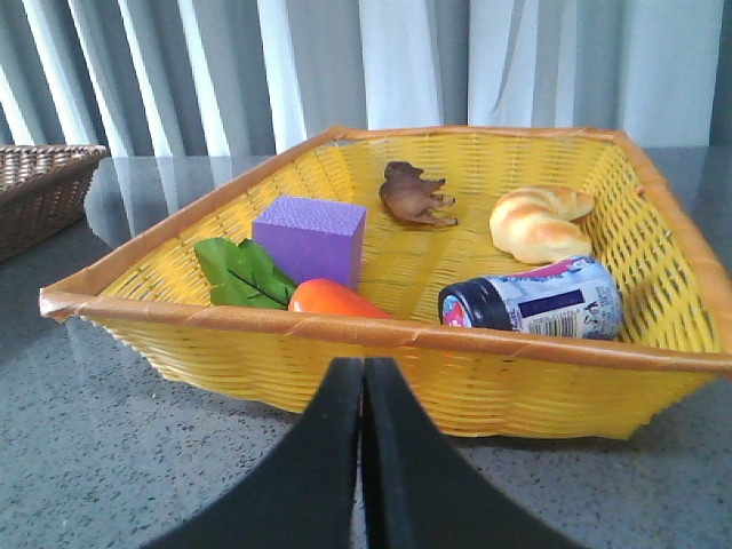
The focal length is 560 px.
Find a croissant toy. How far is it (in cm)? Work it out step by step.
Position in the image: (532, 228)
Edges: (490, 224), (575, 224)
Size in pixels = 575 - 490 = 85 px
Physical size: about 6.3 cm
Depth = focal length * physical size / size in pixels = 560 * 6.3 / 85 = 41.5 cm
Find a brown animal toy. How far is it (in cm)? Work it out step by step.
Position in the image: (407, 195)
Edges: (383, 185), (453, 204)
Size in pixels = sqrt((453 - 383)^2 + (204 - 185)^2) = 73 px
Physical size: about 6.9 cm
Depth = focal length * physical size / size in pixels = 560 * 6.9 / 73 = 52.9 cm
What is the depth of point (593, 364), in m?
0.203
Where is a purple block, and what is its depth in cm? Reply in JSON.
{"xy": [311, 237], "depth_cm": 33.1}
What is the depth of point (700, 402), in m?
0.286
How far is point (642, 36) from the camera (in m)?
0.642
